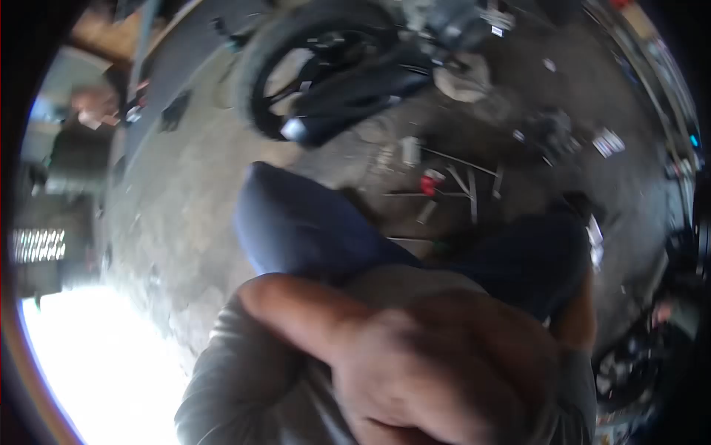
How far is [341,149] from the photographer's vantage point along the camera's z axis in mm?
756

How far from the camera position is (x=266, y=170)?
0.366 metres

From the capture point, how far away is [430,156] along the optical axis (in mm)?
715

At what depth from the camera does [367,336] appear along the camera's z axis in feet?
0.581

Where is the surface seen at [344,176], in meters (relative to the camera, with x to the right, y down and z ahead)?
(-0.064, -0.156, 0.754)

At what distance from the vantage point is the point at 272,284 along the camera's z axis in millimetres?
223

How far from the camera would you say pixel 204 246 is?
856 mm

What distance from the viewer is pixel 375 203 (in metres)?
0.728

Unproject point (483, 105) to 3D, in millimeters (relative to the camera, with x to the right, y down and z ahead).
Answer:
(434, -426, 665)

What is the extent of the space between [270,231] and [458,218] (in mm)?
561

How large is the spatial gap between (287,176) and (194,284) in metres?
0.939

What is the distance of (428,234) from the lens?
696 mm

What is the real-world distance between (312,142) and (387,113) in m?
0.392

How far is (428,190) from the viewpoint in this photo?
0.698m

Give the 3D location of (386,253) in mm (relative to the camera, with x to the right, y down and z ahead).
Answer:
(43, 58, 437)
